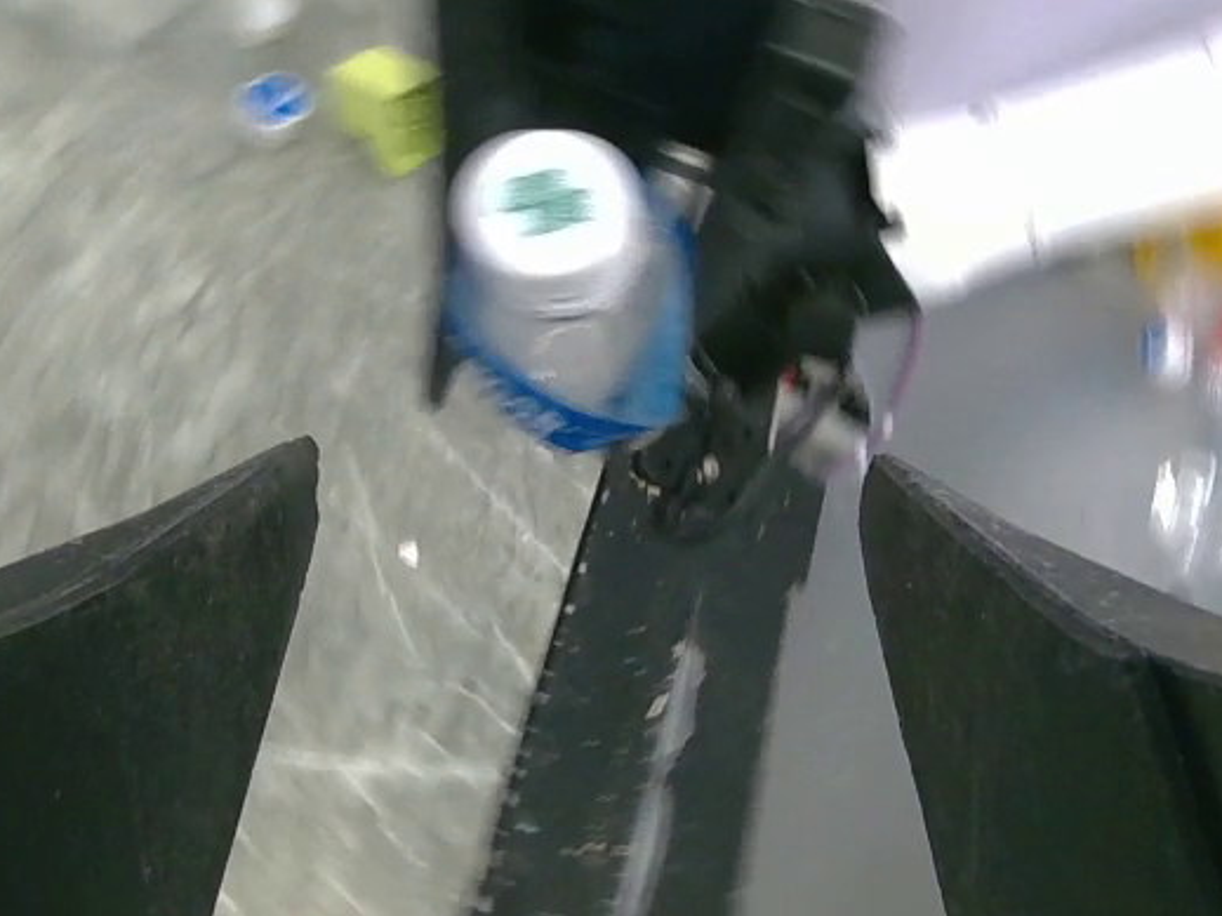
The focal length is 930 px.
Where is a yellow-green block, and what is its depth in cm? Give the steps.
Position in the image: (384, 90)
Edge pixels: (380, 48), (388, 172)
Size in the image = sqrt((388 - 380)**2 + (172 - 48)**2) = 124 px
Real size ~ 6.1 cm
Distance from the camera = focal length * real size / size in the image = 930 * 6.1 / 124 = 45.8 cm
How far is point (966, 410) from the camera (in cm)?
60.4
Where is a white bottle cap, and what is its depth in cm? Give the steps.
Position in the image: (547, 203)
Edge pixels: (453, 222), (646, 222)
Size in the image = 646 - 453 = 193 px
Real size ~ 3.5 cm
Distance from the camera = focal length * real size / size in the image = 930 * 3.5 / 193 = 16.9 cm
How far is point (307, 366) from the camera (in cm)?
41.1
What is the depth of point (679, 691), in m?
0.428
